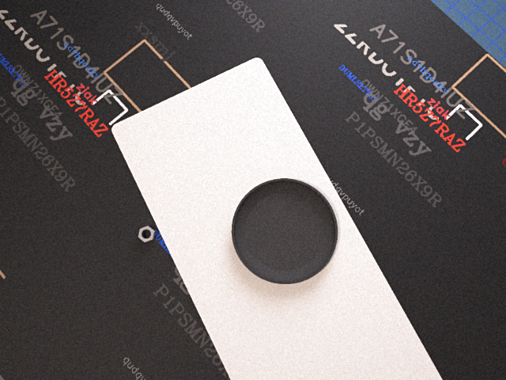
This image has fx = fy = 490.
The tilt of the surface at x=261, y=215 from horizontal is 0°.
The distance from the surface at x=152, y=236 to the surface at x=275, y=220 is 0.164 m.
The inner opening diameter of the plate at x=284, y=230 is 0.134 m.
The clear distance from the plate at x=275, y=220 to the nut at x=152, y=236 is 0.102 m.
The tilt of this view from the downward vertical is 12°.
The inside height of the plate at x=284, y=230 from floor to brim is 0.012 m.
